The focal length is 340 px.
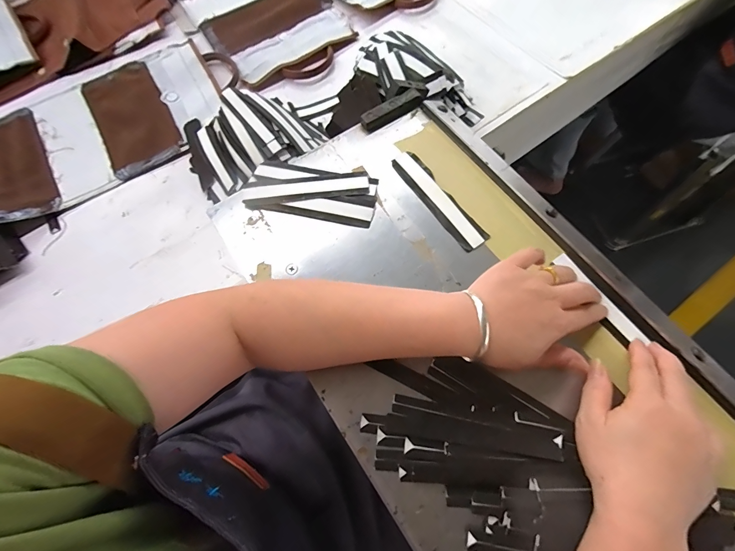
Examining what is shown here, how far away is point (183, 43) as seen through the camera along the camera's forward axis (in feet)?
2.12

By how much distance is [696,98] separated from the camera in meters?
0.81

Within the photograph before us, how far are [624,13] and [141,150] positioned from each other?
89.1cm

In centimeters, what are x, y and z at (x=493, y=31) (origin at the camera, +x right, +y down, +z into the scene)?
(23.6, -45.7, 63.9)

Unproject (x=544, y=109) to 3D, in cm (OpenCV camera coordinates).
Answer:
(31.6, -29.5, 60.8)

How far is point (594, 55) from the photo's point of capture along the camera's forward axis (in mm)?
587

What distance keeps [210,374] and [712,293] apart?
5.438ft

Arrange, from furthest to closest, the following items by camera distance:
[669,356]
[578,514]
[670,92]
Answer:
[670,92] > [669,356] > [578,514]

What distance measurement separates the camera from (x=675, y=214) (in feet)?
3.65

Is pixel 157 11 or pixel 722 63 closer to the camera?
pixel 157 11

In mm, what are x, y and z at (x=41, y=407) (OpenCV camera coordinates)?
(-167, 68, 175)

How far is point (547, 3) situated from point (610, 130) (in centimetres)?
61.8

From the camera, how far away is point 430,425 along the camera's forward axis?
29.5 centimetres

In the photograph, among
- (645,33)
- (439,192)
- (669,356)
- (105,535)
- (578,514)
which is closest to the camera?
(105,535)

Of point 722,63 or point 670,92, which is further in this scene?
point 670,92

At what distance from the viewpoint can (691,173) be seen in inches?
36.74

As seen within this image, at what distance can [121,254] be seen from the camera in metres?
0.50

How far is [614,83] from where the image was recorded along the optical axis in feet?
2.39

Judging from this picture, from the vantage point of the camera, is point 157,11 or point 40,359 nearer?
point 40,359

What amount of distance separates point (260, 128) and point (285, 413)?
16.25 inches

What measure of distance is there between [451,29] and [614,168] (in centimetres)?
101.9

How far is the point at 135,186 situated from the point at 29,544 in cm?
52.4

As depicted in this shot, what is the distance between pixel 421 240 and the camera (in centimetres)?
36.2
